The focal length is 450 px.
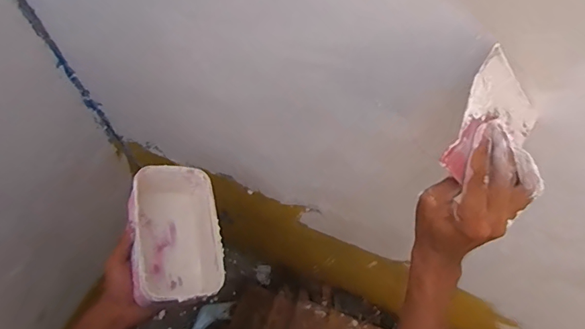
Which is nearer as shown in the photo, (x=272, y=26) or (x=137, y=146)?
(x=272, y=26)

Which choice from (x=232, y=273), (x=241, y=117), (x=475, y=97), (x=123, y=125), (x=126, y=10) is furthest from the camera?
(x=232, y=273)

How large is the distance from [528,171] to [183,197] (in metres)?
0.489

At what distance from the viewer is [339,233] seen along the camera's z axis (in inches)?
39.10

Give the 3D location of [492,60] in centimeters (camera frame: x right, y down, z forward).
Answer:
(16.3, -8.5, 36.4)

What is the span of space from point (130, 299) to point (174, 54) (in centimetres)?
32.4

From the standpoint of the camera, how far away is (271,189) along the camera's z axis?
2.882 feet

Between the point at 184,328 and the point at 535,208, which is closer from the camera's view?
the point at 535,208

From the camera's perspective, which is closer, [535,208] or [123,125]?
[535,208]

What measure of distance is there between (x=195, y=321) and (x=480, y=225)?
1299 millimetres

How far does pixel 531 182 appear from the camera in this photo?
37.7 centimetres

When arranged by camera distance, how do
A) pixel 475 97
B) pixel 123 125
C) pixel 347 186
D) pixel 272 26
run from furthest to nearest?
pixel 123 125, pixel 347 186, pixel 272 26, pixel 475 97

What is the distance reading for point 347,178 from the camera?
30.14 inches

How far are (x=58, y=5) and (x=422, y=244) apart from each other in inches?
21.33

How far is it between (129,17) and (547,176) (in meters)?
0.533

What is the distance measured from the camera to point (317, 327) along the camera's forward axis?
1484 millimetres

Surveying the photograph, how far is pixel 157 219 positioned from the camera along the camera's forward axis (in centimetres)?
67.4

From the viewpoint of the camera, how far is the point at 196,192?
69.8 centimetres

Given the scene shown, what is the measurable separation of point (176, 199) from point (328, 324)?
38.33 inches

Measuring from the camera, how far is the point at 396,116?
532 mm

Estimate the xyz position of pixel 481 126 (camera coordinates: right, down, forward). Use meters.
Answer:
(0.159, -0.032, 0.376)

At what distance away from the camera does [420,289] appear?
1.397 feet

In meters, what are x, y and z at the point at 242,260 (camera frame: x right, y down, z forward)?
(-0.173, 0.334, 1.551)
